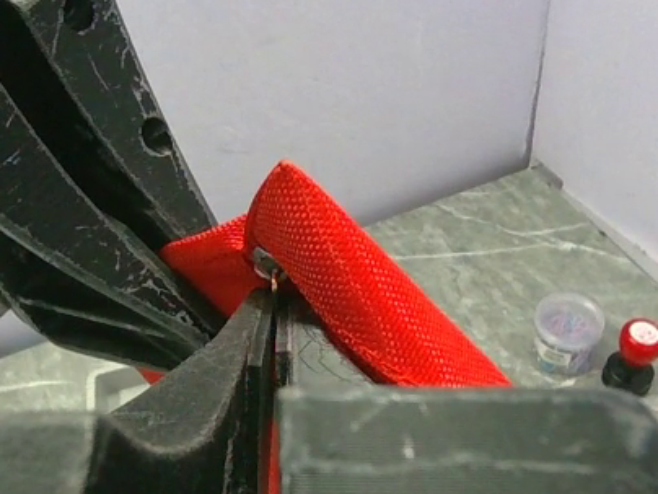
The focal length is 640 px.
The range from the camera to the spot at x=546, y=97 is 0.779 m.
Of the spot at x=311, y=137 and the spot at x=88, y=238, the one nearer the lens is the spot at x=88, y=238.
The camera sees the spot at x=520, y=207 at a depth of 0.776 m.
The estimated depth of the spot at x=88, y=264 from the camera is 0.142 m.
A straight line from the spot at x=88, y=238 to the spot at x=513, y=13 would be 0.661 m long.
